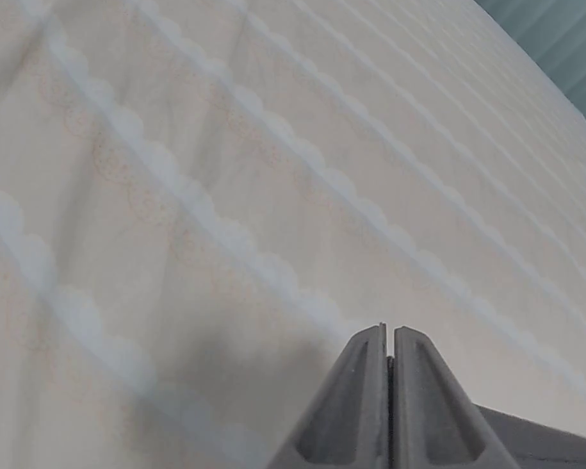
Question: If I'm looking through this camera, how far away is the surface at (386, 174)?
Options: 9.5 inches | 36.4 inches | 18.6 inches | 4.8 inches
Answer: 9.5 inches

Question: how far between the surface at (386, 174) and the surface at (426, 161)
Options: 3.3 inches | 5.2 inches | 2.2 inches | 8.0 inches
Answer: 2.2 inches

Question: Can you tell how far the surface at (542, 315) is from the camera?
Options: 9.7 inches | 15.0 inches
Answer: 9.7 inches

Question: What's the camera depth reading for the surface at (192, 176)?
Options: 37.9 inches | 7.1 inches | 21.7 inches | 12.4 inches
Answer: 7.1 inches

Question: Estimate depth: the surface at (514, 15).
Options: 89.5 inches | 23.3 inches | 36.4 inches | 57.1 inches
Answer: 36.4 inches

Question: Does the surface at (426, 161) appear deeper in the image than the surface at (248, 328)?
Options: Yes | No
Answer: Yes

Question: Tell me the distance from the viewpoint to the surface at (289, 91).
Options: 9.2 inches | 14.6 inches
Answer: 9.2 inches

